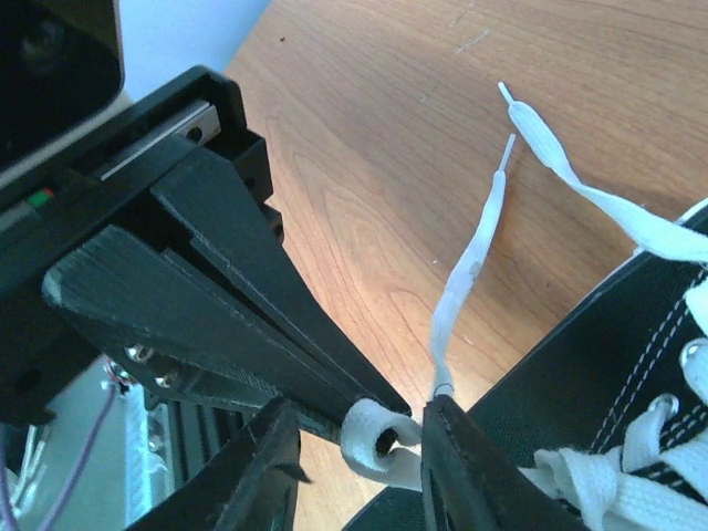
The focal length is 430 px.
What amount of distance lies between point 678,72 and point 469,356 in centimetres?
14.1

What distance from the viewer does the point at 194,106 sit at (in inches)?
4.84

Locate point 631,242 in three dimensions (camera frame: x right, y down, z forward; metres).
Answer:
(0.103, -0.008, 0.160)

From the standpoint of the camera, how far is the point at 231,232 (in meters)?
0.102

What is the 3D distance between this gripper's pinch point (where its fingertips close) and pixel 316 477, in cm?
15.1

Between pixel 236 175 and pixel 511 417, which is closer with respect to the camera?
pixel 236 175

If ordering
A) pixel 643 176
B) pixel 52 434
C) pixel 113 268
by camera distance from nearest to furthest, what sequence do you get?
pixel 113 268, pixel 643 176, pixel 52 434

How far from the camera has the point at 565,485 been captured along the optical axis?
0.315ft

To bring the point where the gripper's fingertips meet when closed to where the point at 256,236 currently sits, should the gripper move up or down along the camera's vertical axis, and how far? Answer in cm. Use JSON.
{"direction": "up", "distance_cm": 4.1}

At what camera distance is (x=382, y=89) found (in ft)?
0.991

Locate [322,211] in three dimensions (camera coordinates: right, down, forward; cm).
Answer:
(-2.2, -3.7, 30.1)

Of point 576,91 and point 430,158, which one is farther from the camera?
point 430,158

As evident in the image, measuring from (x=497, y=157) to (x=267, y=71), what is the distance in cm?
32.9

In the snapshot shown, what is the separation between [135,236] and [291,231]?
22.5 centimetres

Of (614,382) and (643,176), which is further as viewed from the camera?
(643,176)

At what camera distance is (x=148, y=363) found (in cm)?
11.7

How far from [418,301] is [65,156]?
0.525 ft

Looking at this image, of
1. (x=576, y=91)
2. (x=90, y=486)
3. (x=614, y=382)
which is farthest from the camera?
(x=90, y=486)

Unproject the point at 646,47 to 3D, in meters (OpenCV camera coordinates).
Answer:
(0.123, -0.092, 0.181)

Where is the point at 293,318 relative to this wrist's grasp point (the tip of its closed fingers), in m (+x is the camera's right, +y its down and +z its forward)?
(-0.015, -0.022, 0.003)

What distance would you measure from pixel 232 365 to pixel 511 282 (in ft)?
0.444

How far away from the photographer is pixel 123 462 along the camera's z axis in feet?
1.246

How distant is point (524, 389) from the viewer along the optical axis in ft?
0.465

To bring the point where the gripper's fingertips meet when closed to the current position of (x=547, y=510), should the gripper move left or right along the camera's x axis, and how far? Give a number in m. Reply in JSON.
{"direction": "right", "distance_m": 0.022}

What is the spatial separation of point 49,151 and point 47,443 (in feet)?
1.991

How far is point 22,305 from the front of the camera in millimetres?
87

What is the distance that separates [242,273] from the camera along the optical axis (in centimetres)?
9.9
